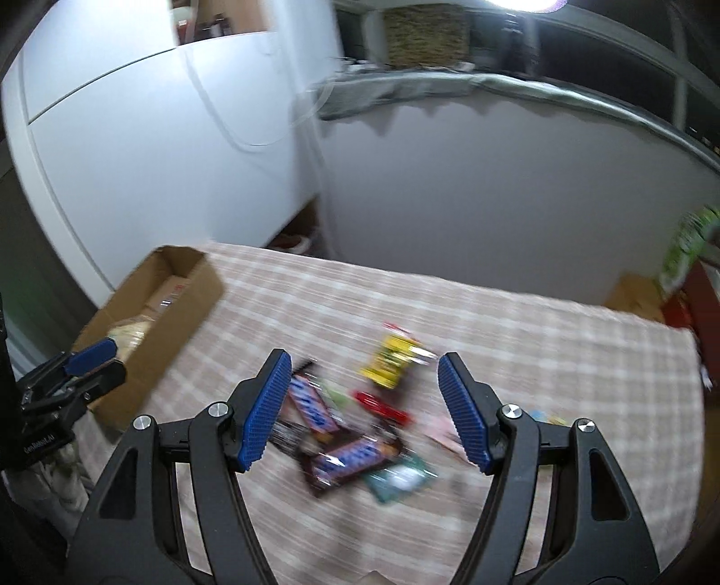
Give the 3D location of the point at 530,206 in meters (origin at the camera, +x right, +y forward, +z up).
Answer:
(0.408, 0.562, 0.188)

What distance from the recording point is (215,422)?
66 mm

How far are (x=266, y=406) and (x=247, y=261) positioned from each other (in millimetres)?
343

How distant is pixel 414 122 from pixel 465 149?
132 millimetres

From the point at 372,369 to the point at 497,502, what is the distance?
6.33 inches

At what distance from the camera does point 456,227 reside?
2.293ft

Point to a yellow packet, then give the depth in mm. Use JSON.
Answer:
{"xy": [389, 362], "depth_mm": 200}

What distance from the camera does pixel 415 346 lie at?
0.209 metres

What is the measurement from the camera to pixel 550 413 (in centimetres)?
17.5

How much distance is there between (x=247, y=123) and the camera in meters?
0.500

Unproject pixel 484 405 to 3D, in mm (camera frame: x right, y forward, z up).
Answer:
(39, 76, -38)

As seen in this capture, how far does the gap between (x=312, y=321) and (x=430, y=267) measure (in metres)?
0.610

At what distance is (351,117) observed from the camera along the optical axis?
60.4cm

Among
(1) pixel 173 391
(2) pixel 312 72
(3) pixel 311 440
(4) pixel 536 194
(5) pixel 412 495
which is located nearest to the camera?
(5) pixel 412 495

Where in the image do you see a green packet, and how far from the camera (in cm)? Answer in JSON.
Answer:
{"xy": [398, 483], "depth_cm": 16.1}

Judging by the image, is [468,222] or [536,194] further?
[468,222]

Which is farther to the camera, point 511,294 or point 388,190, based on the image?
point 388,190

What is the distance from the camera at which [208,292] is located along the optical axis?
31.3cm

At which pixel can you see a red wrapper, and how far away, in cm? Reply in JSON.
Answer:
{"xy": [380, 404], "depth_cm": 20.3}

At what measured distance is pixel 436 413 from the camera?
0.658 feet
